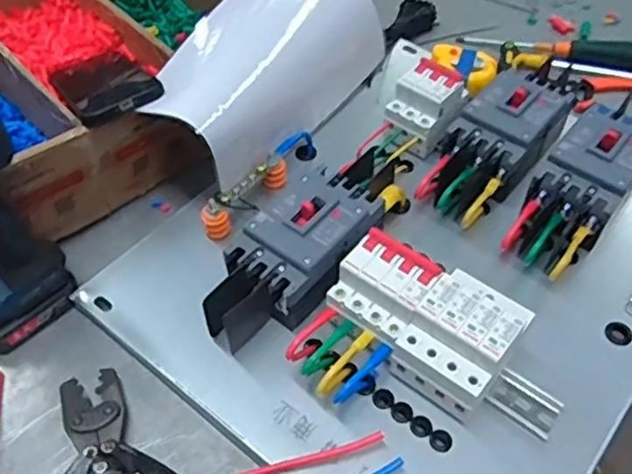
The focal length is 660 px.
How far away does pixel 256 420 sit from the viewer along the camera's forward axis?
52.0 cm

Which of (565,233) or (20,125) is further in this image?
(20,125)

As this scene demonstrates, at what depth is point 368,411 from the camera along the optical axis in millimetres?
524

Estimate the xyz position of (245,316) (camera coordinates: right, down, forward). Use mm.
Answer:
(-56, 63, 529)

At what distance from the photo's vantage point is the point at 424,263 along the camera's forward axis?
0.52 m

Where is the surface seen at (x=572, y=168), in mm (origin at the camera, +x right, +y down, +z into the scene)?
(233, -63, 603)

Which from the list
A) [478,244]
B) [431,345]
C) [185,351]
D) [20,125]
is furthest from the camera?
[20,125]

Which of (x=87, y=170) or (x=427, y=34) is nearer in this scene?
(x=87, y=170)

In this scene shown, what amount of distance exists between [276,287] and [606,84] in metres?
0.52

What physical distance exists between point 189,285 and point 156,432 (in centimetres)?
13.4

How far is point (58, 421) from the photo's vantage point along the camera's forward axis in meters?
0.54

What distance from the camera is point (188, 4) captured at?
2.902 feet

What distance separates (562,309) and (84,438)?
411mm

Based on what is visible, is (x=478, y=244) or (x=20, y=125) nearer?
(x=478, y=244)

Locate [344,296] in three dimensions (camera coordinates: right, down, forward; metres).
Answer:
(0.023, 0.048, 0.535)

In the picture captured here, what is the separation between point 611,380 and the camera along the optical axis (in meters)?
0.54

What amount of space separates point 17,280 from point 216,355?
0.19 m

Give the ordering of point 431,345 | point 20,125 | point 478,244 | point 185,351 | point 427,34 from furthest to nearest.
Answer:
point 427,34 > point 20,125 > point 478,244 > point 185,351 > point 431,345

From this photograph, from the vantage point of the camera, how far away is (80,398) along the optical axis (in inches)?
21.33

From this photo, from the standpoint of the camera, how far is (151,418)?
54.2 centimetres

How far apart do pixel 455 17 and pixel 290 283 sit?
0.55 m

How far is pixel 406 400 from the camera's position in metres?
0.53

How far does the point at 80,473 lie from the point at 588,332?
1.405 feet
